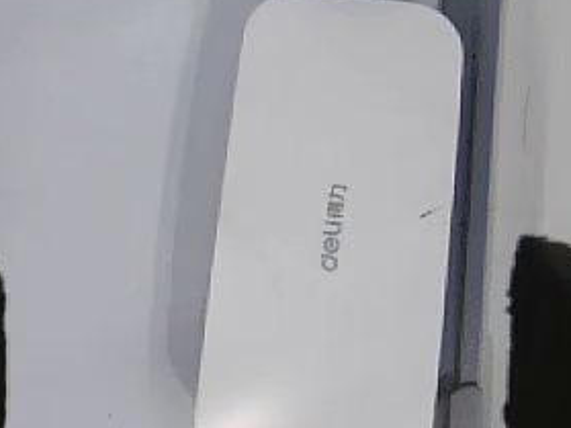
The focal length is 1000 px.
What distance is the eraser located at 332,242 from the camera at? Looks like 26.3 cm.
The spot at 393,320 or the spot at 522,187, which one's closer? The spot at 393,320 is nearer.
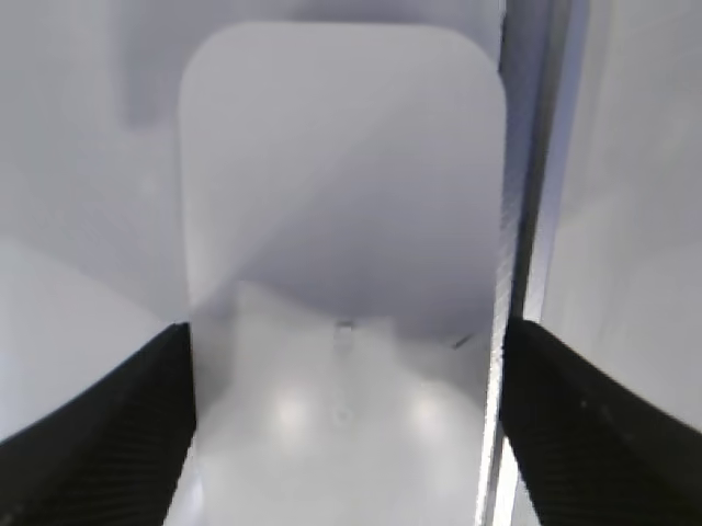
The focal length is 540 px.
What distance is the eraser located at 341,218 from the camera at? Looks like 11.0 cm.
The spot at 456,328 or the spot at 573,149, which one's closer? The spot at 456,328 is nearer.
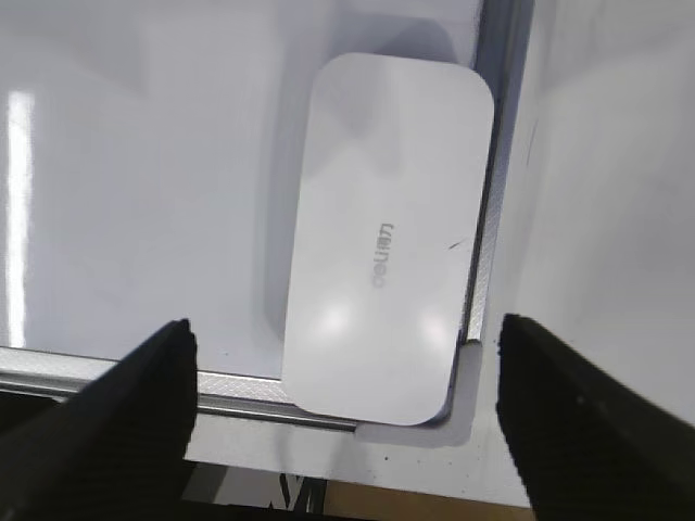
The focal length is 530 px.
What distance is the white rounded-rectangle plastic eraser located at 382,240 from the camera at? Looks like 18.0 cm.
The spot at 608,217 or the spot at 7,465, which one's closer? The spot at 7,465 is nearer.
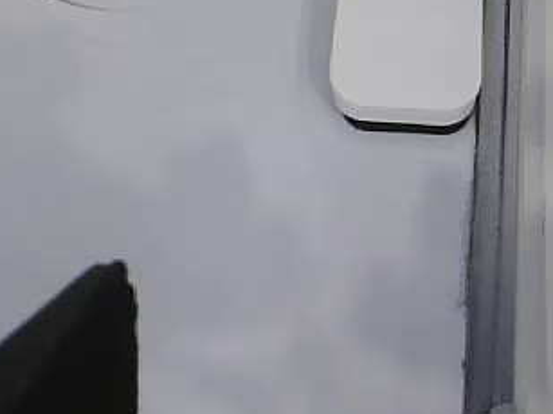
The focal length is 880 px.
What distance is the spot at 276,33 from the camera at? Looks like 39.4 cm.
